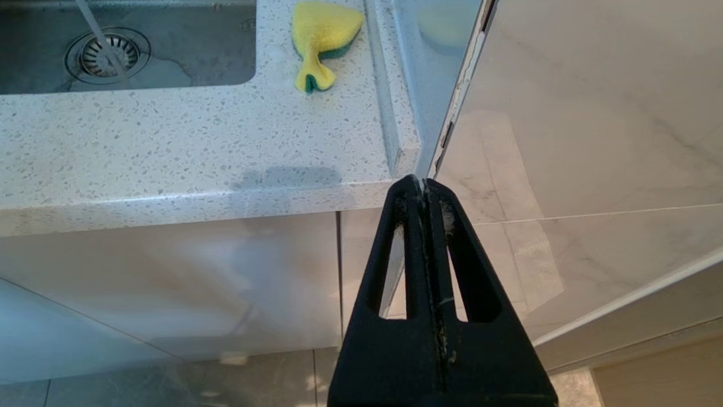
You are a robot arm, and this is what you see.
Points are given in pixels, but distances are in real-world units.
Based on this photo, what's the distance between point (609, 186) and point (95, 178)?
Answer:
Best guess: 36.2 centimetres.
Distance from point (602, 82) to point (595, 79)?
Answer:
0.5 centimetres
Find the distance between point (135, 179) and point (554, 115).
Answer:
Close to 27.1 centimetres.
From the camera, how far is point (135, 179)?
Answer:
It's roughly 29.9 centimetres from the lens.
